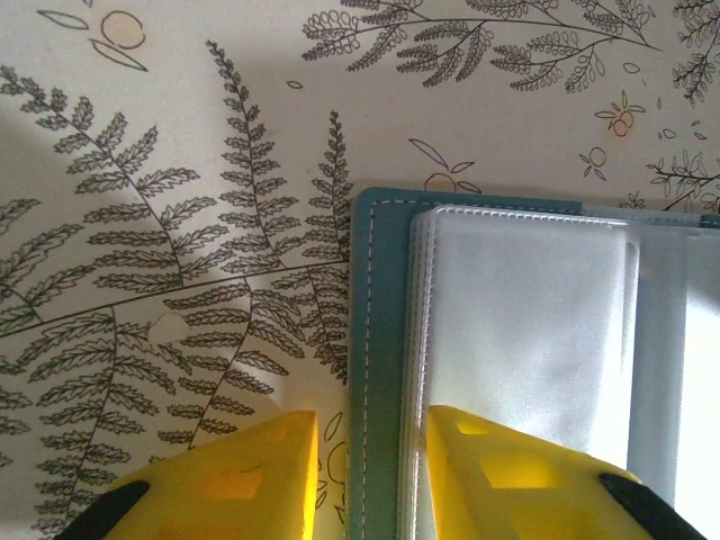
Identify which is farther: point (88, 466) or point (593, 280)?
point (593, 280)

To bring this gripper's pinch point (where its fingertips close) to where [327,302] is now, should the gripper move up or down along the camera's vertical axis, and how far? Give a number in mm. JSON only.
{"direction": "up", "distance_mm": 27}

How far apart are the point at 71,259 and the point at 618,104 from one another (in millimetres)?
144

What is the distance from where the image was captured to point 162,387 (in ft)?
0.280

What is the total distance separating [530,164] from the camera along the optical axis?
0.115 meters

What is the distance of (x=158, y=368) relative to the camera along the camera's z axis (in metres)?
0.085

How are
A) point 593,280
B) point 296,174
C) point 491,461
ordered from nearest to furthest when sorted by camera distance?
1. point 491,461
2. point 296,174
3. point 593,280

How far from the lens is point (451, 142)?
10.7cm

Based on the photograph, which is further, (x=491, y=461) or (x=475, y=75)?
(x=475, y=75)

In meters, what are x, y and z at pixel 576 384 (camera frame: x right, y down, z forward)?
(0.058, 0.031, 0.119)

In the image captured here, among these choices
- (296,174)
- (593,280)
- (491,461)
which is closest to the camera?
(491,461)

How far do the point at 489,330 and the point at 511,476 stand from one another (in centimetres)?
4.1

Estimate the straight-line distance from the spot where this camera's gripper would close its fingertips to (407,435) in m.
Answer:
0.011

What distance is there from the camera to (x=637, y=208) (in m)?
0.128

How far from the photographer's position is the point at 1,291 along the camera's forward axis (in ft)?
0.251

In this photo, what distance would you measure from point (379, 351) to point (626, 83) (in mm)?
107

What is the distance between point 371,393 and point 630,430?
0.085 m

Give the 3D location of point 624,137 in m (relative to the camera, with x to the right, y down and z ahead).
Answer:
(0.076, -0.039, 0.127)

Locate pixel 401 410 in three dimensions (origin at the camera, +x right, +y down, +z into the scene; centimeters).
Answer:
(0.9, 3.2, 10.1)

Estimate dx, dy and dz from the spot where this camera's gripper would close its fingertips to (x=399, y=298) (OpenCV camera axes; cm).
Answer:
(0.6, -2.8, 0.8)

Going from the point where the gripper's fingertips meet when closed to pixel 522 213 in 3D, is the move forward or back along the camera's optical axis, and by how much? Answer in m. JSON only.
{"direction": "forward", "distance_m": 0.018}

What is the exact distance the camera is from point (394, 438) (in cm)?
10.1

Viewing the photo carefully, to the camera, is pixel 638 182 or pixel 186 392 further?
pixel 638 182

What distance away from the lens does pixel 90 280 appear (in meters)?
0.081

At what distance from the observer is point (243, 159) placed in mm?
91

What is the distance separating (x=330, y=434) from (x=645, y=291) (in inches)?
3.97
